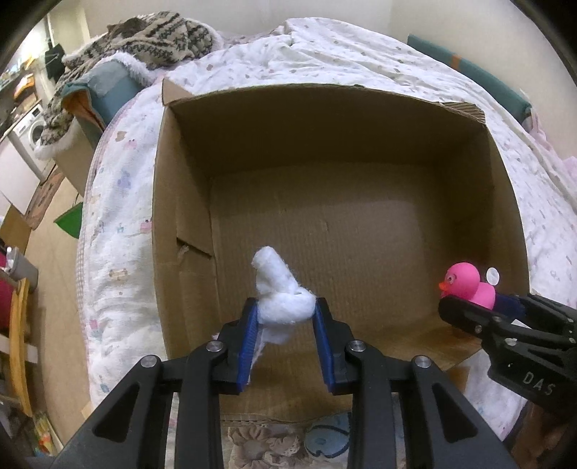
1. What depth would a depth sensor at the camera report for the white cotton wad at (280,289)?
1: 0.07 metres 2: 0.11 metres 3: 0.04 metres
2
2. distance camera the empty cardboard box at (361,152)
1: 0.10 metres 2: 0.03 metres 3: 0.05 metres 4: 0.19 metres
4
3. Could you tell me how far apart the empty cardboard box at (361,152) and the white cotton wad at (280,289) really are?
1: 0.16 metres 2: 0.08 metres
1
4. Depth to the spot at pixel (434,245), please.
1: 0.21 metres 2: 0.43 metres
1
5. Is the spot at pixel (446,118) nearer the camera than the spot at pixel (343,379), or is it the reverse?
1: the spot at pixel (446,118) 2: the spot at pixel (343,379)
2
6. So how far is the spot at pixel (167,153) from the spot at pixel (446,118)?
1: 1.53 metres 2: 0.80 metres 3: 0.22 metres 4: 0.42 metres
3
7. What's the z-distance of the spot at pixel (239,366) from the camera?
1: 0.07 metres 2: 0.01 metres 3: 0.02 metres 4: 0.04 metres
1
